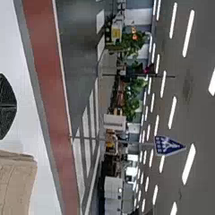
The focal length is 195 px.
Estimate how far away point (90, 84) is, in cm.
581.1
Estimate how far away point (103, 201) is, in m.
8.707
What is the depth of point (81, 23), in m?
4.292
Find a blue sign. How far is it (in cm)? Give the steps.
Pixel: (168, 145)
Opposite edges: (155, 145), (184, 145)
Size in pixels = 184 - 155 = 29 px
Real size ≈ 46.1 cm
Distance from the camera = focal length * real size / size in pixels = 195 * 46.1 / 29 = 310.0 cm
